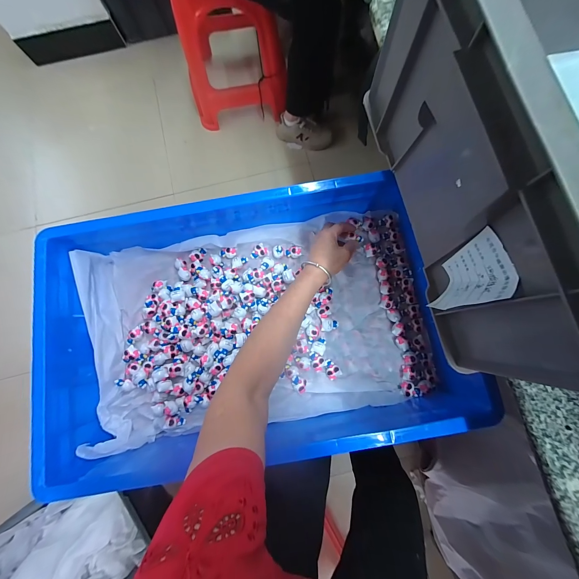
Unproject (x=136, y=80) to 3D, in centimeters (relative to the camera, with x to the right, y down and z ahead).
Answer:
(-72.5, -98.6, 121.1)

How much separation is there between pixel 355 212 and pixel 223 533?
19.55 inches

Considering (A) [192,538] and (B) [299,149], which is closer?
(A) [192,538]

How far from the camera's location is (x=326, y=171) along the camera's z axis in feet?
3.53

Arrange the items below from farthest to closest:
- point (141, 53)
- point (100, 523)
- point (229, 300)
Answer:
point (141, 53), point (100, 523), point (229, 300)

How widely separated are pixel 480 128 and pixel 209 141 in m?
1.25

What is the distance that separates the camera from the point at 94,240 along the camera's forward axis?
48.1 centimetres

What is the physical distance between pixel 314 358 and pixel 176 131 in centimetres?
121.8

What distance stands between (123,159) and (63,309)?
1.03 m

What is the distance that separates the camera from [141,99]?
118.9cm

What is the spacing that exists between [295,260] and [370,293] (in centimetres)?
16.4

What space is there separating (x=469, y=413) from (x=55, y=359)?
63.4 cm

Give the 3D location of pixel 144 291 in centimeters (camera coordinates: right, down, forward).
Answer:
(-29.2, 0.4, 51.5)

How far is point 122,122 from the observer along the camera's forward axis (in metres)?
1.17

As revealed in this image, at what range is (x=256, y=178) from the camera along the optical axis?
1.16 m

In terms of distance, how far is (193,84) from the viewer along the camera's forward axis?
3.332 ft

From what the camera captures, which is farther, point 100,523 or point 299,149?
point 299,149

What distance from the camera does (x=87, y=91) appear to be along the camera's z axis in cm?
122.3

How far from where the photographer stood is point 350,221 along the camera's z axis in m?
0.52

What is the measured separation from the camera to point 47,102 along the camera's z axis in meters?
1.23

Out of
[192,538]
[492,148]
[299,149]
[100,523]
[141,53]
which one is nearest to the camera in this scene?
[492,148]

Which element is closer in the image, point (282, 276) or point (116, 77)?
point (282, 276)

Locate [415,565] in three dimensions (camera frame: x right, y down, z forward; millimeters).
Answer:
(215, 469, 436)
